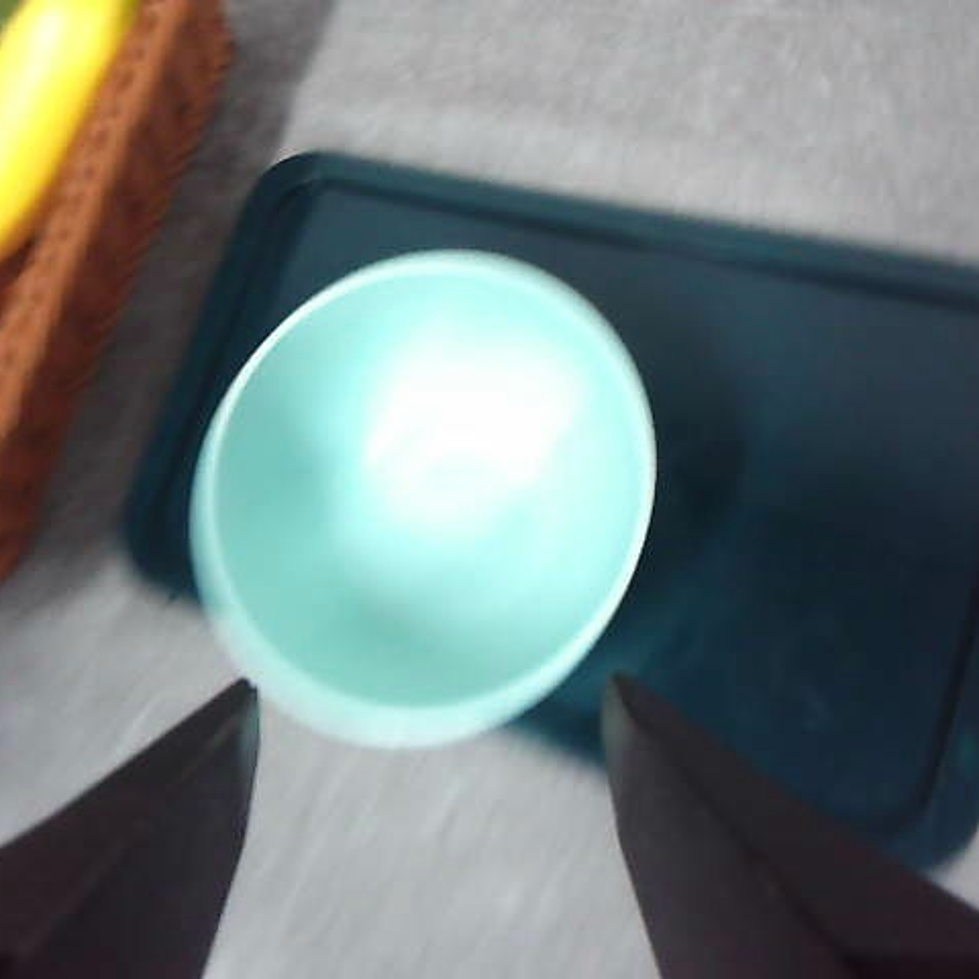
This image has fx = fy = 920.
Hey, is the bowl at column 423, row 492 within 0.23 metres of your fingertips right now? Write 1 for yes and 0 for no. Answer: 1
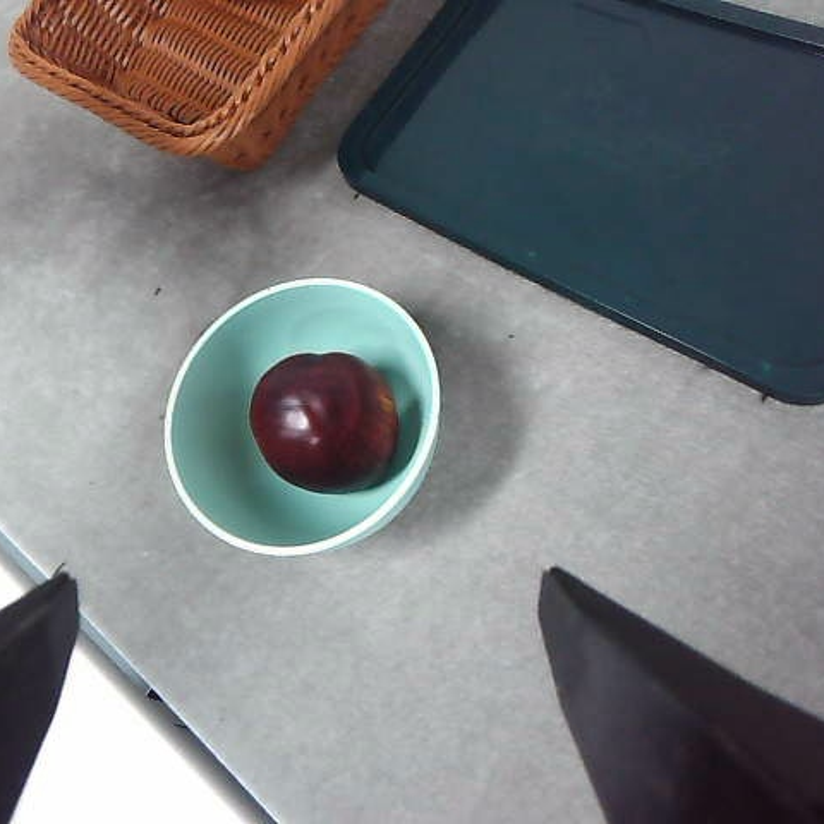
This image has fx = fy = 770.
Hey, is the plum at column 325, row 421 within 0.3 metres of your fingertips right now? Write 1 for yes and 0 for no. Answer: 1
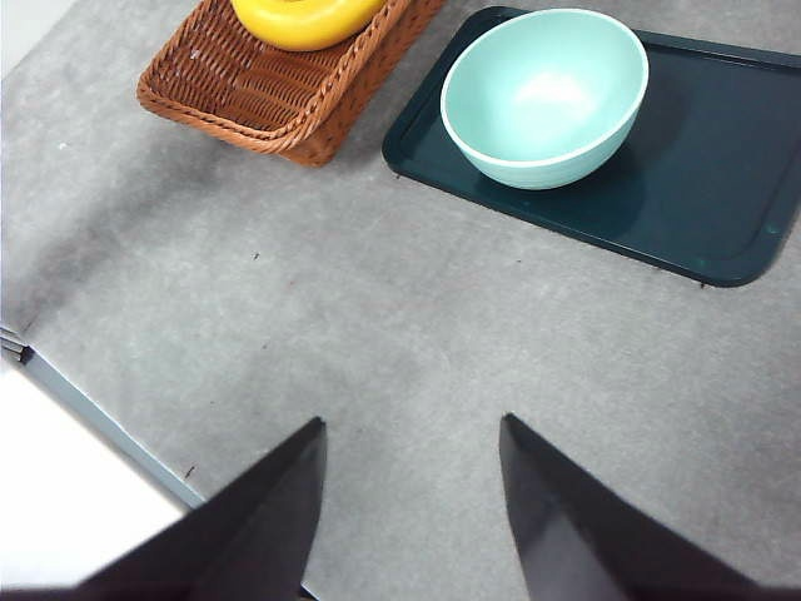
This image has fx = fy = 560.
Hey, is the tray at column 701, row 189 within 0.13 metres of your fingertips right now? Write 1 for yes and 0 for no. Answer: 0
